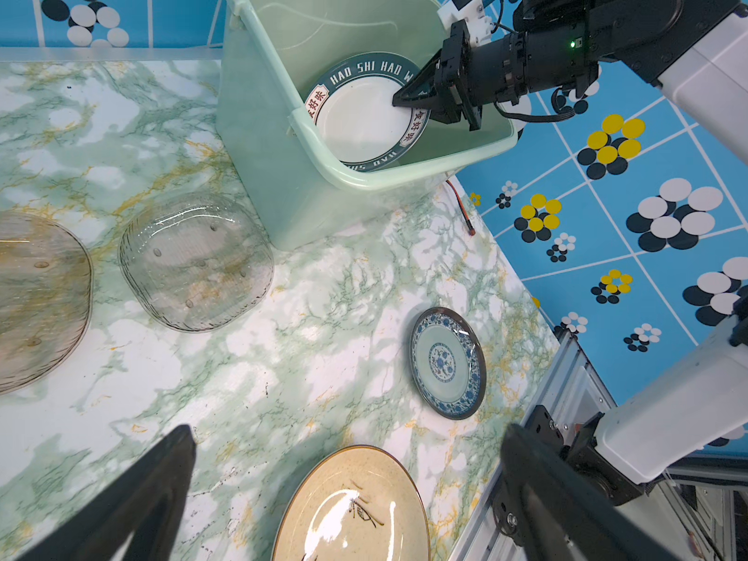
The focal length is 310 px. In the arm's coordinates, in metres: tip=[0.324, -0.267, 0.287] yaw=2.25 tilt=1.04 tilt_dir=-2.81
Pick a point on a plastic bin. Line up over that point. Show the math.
Plastic bin: at (287, 39)
Going straight down, the gripper lands at: (204, 440)
Offset right in the picture ≈ 0.000 m
Offset up in the picture ≈ 0.403 m
Picture right, in the arm's axes = (cos(yaw), sin(yaw)) = (cos(2.25), sin(2.25)) = (-0.628, 0.778)
Picture up, in the arm's axes = (-sin(yaw), cos(yaw)) = (-0.778, -0.628)
Move = offset right × picture right + offset up × picture up = 0.000 × (-0.628, 0.778) + 0.403 × (-0.778, -0.628) = (-0.314, -0.253) m
New position = tip + move = (0.324, -0.267) + (-0.314, -0.253) = (0.010, -0.520) m
Distance to move = √((-0.314)² + (-0.253)²) = 0.403 m
Already lined up (within 0.02 m)? 0.403 ≥ 0.02, so no
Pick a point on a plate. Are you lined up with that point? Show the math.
Plate: at (356, 515)
Going straight down, the gripper lands at: (204, 440)
Offset right in the picture ≈ 0.169 m
Offset up in the picture ≈ -0.069 m
Picture right, in the arm's axes = (cos(yaw), sin(yaw)) = (cos(2.25), sin(2.25)) = (-0.628, 0.778)
Picture up, in the arm's axes = (-sin(yaw), cos(yaw)) = (-0.778, -0.628)
Move = offset right × picture right + offset up × picture up = 0.169 × (-0.628, 0.778) + (-0.069) × (-0.778, -0.628) = (-0.052, 0.175) m
New position = tip + move = (0.324, -0.267) + (-0.052, 0.175) = (0.272, -0.092) m
Distance to move = √((-0.052)² + 0.175²) = 0.183 m
Lined up (within 0.02 m)? 0.183 ≥ 0.02, so no
